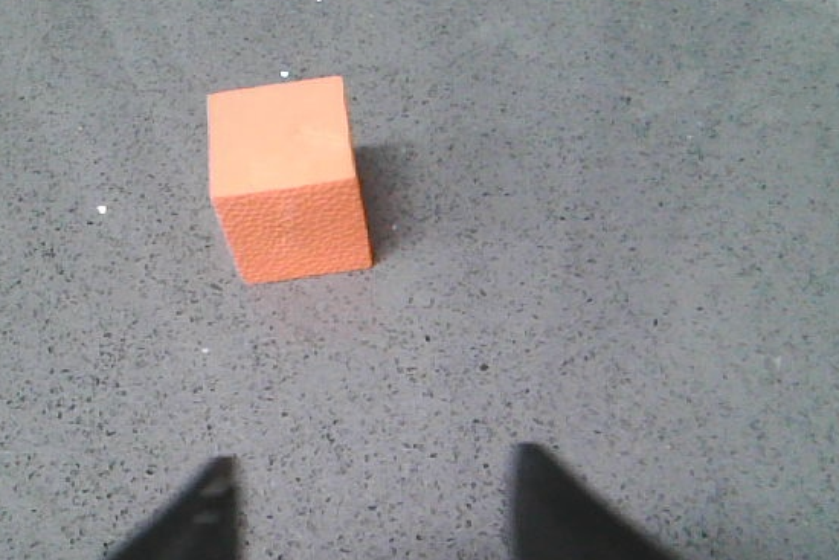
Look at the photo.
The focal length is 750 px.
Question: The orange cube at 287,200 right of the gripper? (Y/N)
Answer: N

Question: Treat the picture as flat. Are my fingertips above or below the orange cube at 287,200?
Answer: The fingertips appear below the orange cube at 287,200 in the picture.

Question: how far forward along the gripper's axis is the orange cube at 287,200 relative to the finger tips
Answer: About 19.5 centimetres along the axis.

